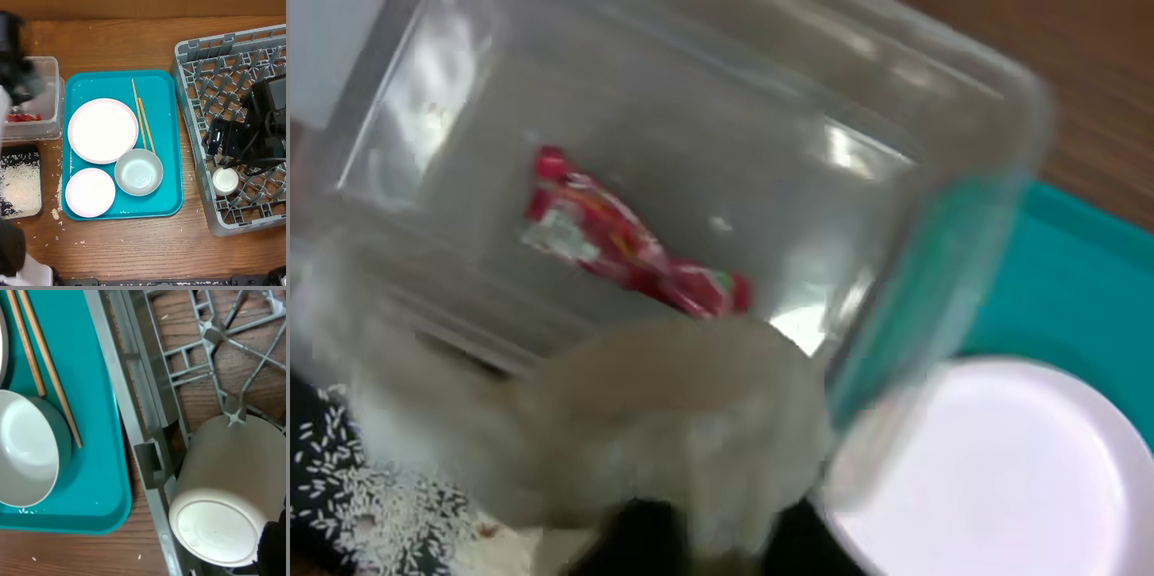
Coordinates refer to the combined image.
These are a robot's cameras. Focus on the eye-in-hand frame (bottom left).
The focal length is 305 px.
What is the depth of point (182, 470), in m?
0.199
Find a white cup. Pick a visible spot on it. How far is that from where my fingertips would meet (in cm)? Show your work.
Where the fingertips would meet: pixel (112, 537), depth ≈ 9.5 cm
White cup: pixel (227, 507), depth ≈ 15.8 cm
Ahead = object depth − fingertip depth = 15.8 − 9.5 = 6.3 cm
Right of the fingertips ≈ 6.0 cm
Down from the fingertips ≈ 0.8 cm
Total distance = √(ahead² + right² + down²) = √(6.3² + 6.0² + 0.8²) = 8.7 cm
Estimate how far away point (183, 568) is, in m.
0.195
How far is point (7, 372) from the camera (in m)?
0.336
